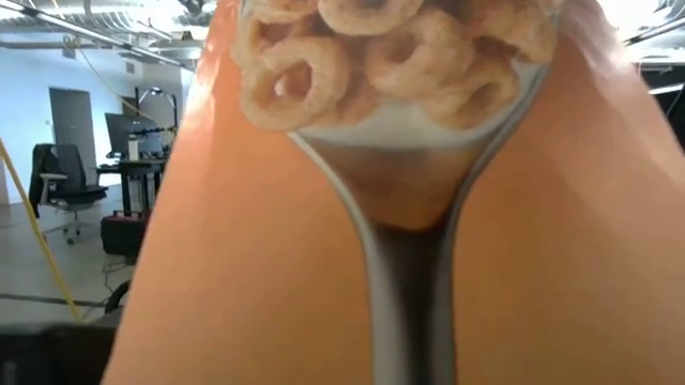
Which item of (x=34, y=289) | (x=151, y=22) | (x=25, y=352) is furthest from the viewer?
(x=151, y=22)

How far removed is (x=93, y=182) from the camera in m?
4.00

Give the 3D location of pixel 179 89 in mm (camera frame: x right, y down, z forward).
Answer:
(-2158, -1388, 4479)

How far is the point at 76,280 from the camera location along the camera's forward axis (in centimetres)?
283.7

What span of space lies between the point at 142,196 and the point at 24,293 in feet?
4.54

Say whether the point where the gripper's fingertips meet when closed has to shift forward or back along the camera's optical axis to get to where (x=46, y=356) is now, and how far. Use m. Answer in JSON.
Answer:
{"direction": "back", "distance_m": 0.074}

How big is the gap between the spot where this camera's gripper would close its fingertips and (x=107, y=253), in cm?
410.2

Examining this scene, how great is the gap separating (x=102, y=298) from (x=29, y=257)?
4.255 ft

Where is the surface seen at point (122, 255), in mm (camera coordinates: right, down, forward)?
(-2203, 586, 3400)

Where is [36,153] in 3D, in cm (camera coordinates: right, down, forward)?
(-328.1, -45.2, 364.6)

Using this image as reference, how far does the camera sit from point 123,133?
11.821 ft

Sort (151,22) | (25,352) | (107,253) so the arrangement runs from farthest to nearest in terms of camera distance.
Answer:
(151,22), (107,253), (25,352)

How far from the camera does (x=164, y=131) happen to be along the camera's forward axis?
374.3 centimetres

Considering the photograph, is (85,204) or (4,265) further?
(85,204)

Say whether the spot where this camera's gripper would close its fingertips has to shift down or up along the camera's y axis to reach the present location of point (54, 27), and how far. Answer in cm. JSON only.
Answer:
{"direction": "up", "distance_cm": 182.5}

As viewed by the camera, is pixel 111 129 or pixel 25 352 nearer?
pixel 25 352

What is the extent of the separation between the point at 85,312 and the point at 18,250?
1.68 m

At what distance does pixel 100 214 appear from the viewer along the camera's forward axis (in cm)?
385.4

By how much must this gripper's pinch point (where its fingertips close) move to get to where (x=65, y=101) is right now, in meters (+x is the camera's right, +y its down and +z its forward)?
(-3.293, -1.135, 3.916)

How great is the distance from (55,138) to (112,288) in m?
2.42

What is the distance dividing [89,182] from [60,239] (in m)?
0.70

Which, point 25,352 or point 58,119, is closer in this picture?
point 25,352

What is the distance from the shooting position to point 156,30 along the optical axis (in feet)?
13.36

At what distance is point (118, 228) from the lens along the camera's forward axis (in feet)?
11.10

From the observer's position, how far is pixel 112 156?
3707 mm

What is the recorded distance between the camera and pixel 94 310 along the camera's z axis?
2.43 metres

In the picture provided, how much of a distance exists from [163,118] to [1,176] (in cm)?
217.0
